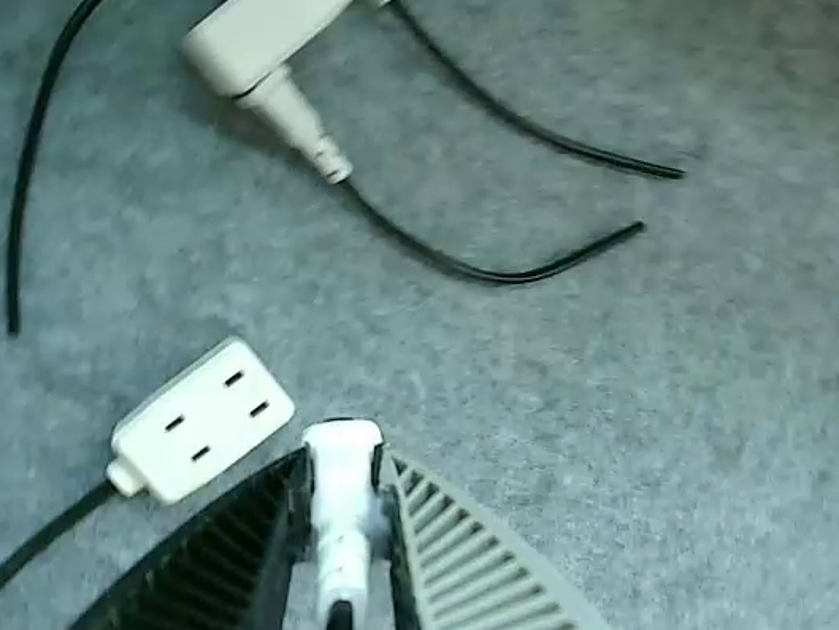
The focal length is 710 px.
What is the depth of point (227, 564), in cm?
10.0
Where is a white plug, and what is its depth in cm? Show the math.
Location: (226, 405)
Edges: (118, 487), (269, 371)
Size in pixels = sqrt((269 - 118)^2 + (487 - 371)^2) = 190 px
True size: about 5.7 cm
Distance from the camera = focal length * true size / size in pixels = 710 * 5.7 / 190 = 21.3 cm
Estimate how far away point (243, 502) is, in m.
0.12
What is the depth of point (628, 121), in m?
0.27
